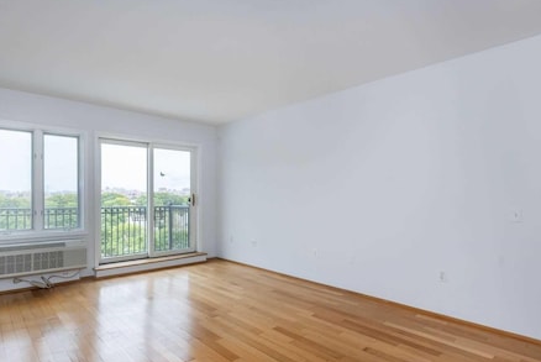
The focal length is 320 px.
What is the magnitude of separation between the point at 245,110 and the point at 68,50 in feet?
8.71

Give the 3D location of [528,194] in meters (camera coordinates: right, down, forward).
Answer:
(2.25, 0.13, 2.79)

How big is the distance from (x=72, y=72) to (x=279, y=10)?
2.59m

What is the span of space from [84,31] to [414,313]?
4.15 m

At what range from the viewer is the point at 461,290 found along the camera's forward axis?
308cm

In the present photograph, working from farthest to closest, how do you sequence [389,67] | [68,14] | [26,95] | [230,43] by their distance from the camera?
1. [26,95]
2. [389,67]
3. [230,43]
4. [68,14]

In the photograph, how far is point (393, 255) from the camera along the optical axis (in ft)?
11.8

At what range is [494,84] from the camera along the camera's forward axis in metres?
3.01

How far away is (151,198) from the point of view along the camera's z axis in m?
5.45

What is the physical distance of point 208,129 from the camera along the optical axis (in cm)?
627

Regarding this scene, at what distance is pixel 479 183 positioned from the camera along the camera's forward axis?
3.04 meters

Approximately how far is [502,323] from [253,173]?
3876 mm

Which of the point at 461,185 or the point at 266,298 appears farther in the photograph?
the point at 266,298

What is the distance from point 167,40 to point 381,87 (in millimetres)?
2430

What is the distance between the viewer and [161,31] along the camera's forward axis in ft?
8.94

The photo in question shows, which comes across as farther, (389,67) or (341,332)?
(389,67)

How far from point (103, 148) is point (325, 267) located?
3.84 meters

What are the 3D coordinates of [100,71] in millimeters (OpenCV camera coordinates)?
(-1896, -1215, 3560)

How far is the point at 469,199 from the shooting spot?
10.1 ft

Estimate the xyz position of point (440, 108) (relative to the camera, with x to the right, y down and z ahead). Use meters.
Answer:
(1.76, -0.75, 3.33)

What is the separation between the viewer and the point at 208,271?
16.9ft

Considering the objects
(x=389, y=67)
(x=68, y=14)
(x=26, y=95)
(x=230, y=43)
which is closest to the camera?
(x=68, y=14)

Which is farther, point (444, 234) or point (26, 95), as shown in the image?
point (26, 95)
